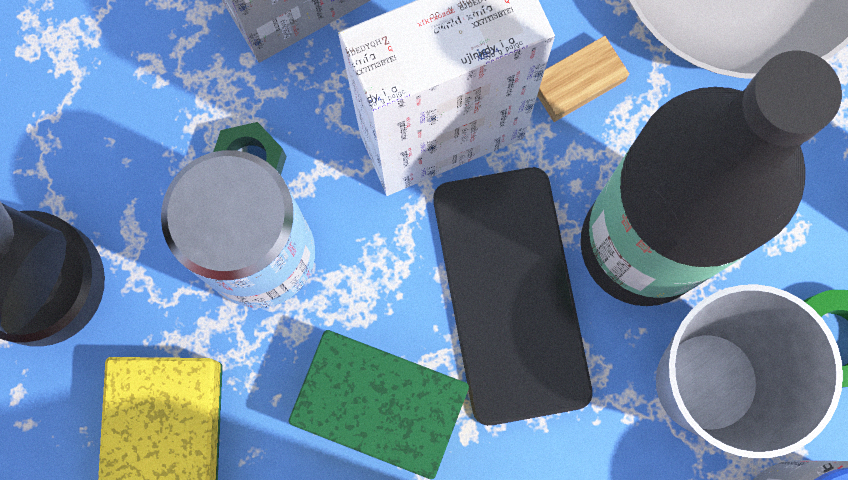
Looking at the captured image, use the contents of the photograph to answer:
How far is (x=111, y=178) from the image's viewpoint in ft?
2.35

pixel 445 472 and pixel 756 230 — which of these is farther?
pixel 445 472

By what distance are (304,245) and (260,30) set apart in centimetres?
13.2

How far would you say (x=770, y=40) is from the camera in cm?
72.3

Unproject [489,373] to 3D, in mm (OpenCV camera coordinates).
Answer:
(38, 77, 688)

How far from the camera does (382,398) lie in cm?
66.0

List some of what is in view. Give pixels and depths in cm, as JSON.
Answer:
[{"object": "cup", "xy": [751, 372], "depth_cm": 69.2}, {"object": "sponge", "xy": [379, 404], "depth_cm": 65.9}]

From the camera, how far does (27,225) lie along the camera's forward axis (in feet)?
1.96

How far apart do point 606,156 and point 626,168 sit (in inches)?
6.86

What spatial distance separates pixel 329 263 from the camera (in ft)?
2.32

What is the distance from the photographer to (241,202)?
590 mm

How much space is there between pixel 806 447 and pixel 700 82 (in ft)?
0.74

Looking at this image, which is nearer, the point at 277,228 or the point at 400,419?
the point at 277,228

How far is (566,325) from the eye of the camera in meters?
0.69

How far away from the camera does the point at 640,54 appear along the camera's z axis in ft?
2.40

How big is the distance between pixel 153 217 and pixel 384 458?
20.2cm

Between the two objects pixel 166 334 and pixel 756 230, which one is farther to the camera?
pixel 166 334

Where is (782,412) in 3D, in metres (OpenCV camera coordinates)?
(0.192, 0.092, 0.639)
